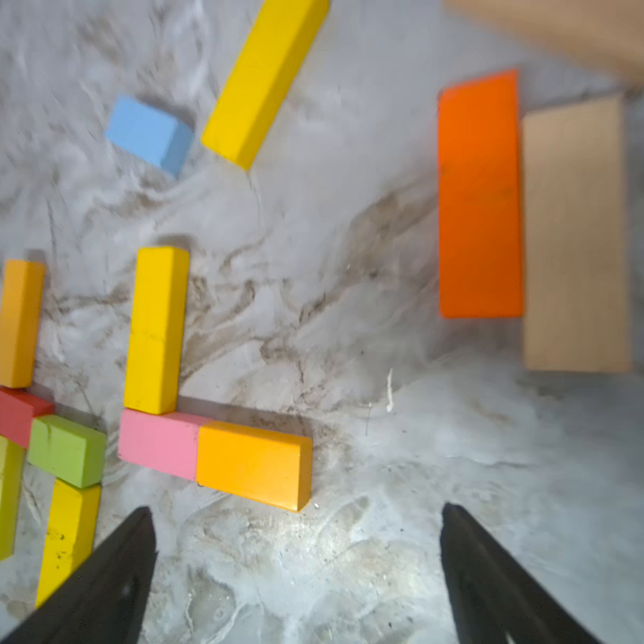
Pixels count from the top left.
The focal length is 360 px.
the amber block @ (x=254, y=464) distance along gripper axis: 2.6 inches.
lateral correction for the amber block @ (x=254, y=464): Left.
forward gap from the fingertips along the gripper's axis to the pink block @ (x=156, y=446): 3.5 inches.
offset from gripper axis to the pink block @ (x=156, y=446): Left: 3.2 inches and down: 2.4 inches.
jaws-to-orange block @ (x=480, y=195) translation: Right: 2.7 inches, up: 2.6 inches and forward: 3.3 inches.
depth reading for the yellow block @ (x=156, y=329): 8.2 inches.
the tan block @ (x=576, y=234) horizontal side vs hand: Right.
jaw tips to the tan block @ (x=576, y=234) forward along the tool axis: 2.5 inches.
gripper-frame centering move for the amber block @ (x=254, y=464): Left: 0.9 inches and down: 1.9 inches.
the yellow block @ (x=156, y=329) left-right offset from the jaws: Left: 3.3 inches.
